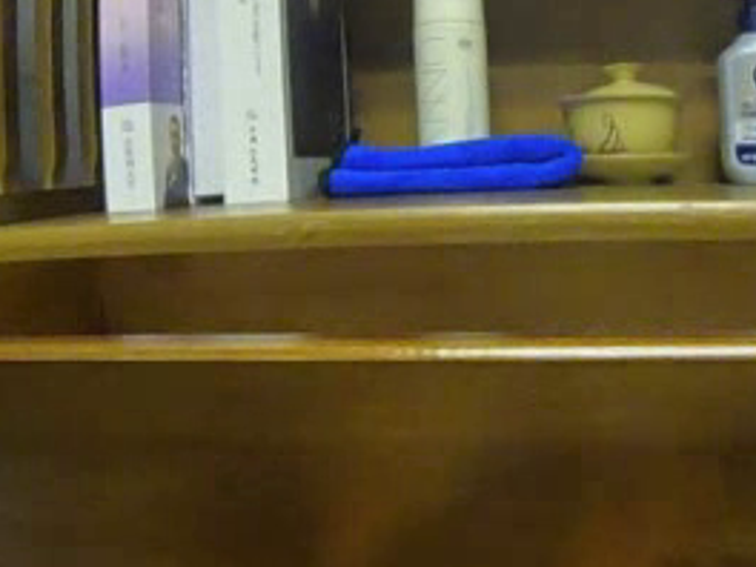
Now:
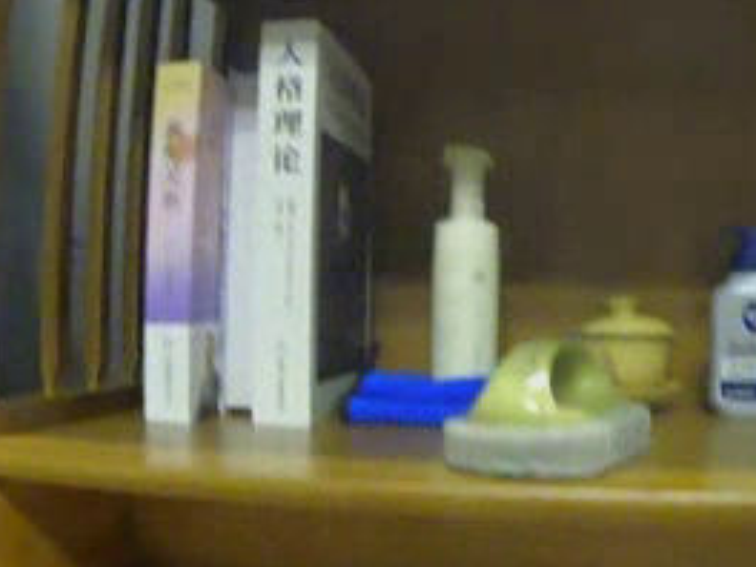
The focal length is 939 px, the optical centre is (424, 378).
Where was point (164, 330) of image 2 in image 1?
[123, 113]
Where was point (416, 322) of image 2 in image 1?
[399, 102]
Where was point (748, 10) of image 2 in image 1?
out of view
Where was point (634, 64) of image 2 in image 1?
out of view
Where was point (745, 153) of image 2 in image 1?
out of view
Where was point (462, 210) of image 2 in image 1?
out of view
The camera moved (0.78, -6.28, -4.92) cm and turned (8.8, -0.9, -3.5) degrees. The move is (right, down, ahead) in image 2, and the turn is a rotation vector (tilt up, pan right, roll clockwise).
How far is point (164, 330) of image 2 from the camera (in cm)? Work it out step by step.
Same point in image 1: (123, 113)
Lens distortion: too large to triangulate
Estimated depth ≈ 52.7 cm
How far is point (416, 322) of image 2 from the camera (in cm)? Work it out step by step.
Same point in image 1: (399, 102)
Lens distortion: too large to triangulate
Estimated depth ≈ 70.9 cm
